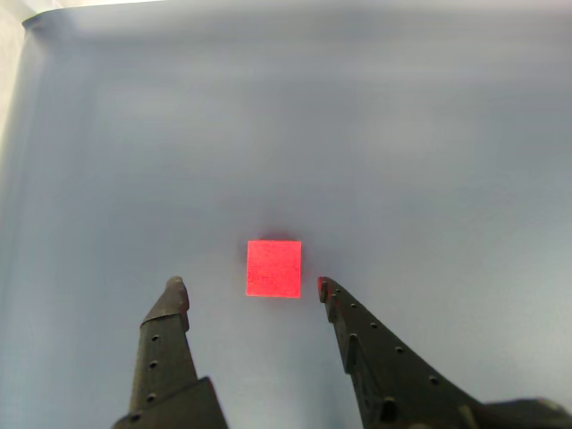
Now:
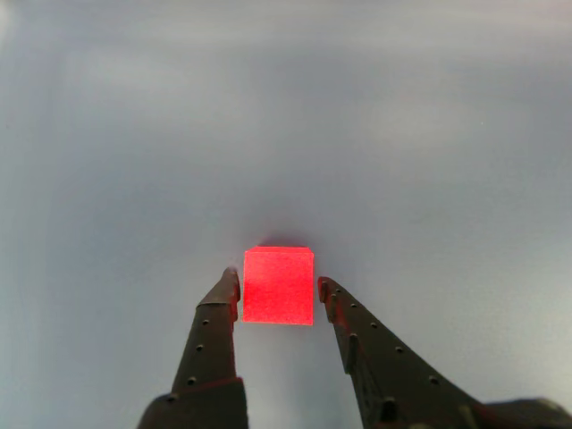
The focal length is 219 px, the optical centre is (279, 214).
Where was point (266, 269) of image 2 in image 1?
moved
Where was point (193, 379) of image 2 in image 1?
on the gripper
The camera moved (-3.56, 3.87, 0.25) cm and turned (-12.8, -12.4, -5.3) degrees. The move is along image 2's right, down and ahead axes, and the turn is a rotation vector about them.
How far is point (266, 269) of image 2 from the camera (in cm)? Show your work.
Match in image 1: it moved, so can't triangulate
Depth by eye ≈ 12.0 cm
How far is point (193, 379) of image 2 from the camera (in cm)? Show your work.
Match in image 1: it moves with the camera, so can't triangulate
Depth by eye ≈ 6.4 cm
